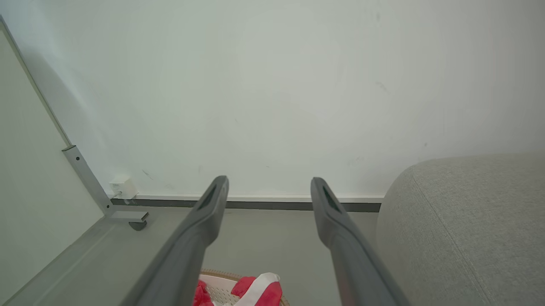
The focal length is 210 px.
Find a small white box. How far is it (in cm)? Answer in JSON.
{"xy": [121, 185], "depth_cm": 89.7}
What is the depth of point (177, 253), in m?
0.067
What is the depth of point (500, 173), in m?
0.292
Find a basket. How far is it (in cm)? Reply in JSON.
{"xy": [220, 281], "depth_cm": 46.6}
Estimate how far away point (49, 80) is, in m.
0.748
